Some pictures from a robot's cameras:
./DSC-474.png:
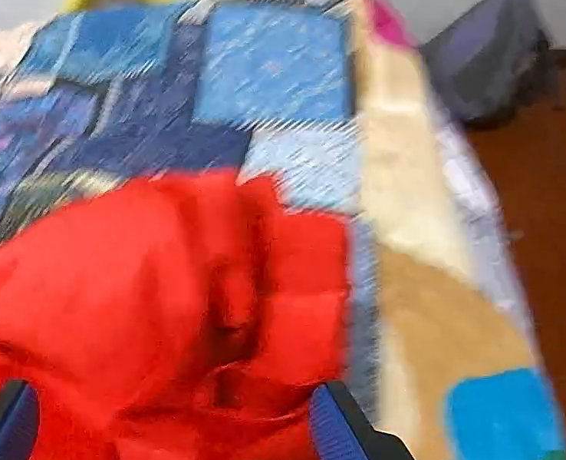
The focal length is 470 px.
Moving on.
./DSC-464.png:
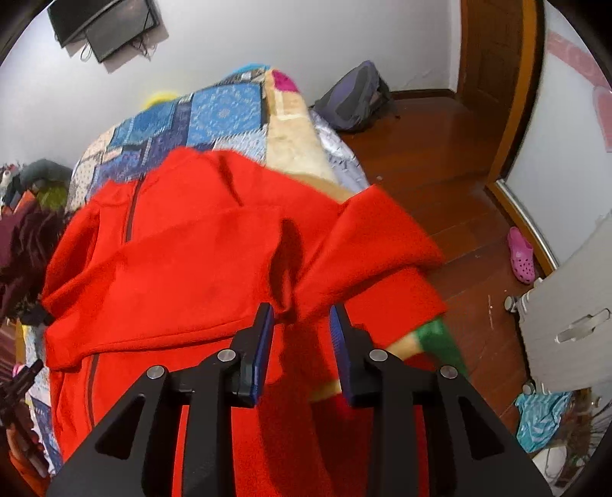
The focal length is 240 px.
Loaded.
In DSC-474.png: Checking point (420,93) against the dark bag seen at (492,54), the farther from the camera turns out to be the dark bag seen at (492,54).
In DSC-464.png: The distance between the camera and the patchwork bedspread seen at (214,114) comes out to 498mm.
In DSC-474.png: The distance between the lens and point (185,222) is 198mm.
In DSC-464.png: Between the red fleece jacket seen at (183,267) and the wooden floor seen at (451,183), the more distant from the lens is the wooden floor.
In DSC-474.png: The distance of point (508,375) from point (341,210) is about 230mm.
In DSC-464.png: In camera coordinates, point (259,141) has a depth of 438mm.
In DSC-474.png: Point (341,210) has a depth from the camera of 451mm.
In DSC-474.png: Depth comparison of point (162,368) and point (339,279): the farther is point (339,279).
